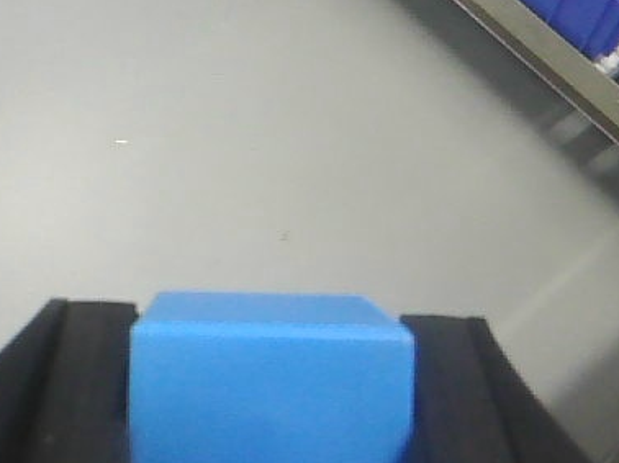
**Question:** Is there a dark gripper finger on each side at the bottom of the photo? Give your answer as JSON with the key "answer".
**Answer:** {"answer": "yes"}

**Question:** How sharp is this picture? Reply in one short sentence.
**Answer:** The picture is rather soft and grainy, with the nearest things blurred.

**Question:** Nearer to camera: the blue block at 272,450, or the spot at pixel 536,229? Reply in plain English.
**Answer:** Pretty sure it's the blue block at 272,450.

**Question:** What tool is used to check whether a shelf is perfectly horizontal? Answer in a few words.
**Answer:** A spirit level

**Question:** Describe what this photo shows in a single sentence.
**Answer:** A blue block sits between two dark gripper fingers above a plain grey surface, with part of a metal-edged structure and something blue in the top right corner.

